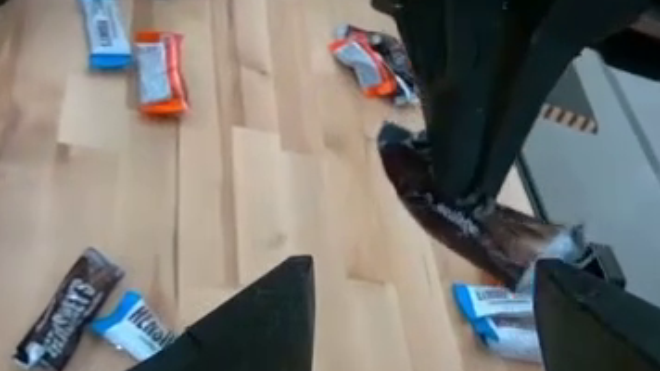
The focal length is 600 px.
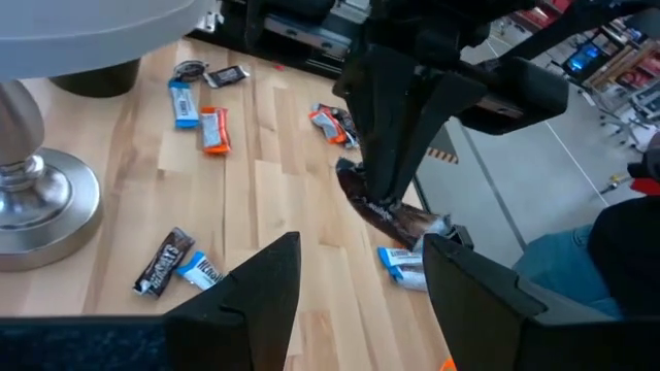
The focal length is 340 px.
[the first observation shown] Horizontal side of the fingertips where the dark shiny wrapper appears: left
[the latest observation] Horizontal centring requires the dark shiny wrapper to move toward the right.
